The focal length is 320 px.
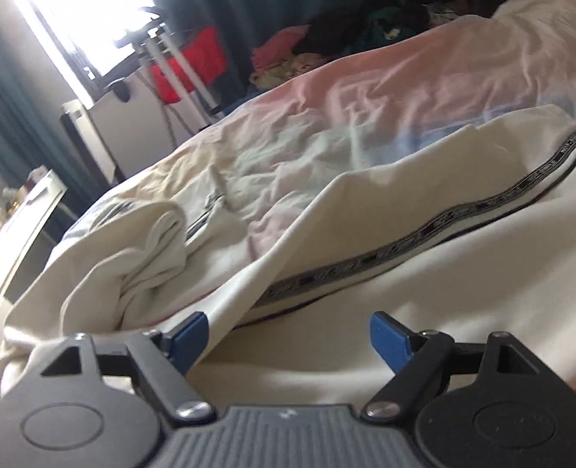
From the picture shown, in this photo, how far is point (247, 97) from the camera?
1.33 m

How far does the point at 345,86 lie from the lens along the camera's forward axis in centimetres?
48.7

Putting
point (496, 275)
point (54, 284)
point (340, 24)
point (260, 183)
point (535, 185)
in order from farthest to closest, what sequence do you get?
point (340, 24) → point (260, 183) → point (54, 284) → point (535, 185) → point (496, 275)

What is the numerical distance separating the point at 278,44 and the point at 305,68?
290mm

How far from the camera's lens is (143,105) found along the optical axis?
5.048 ft

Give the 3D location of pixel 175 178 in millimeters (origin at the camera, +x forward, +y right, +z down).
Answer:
(557, -203, -102)

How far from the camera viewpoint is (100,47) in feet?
4.60

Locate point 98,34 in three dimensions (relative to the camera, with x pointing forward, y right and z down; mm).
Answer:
(1346, -1071, -1136)

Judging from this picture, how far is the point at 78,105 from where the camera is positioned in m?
1.00

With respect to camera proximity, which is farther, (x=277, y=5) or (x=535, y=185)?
(x=277, y=5)

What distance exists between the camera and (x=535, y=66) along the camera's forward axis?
351 millimetres

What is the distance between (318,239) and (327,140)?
0.701ft

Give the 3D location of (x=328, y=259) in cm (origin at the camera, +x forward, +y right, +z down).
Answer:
(26.0, 3.3, 2.0)

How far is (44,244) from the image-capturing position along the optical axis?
1659 millimetres

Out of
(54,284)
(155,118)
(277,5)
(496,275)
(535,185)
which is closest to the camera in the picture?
(496,275)

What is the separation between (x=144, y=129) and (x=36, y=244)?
3.327 ft

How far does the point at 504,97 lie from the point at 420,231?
0.29 meters

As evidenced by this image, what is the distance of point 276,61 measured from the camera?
49.40 inches

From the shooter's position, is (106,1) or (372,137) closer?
(372,137)

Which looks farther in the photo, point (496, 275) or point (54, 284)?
point (54, 284)

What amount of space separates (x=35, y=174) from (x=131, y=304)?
1.69m

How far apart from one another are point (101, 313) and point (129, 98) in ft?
5.16

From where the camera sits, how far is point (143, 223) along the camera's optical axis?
14.46 inches
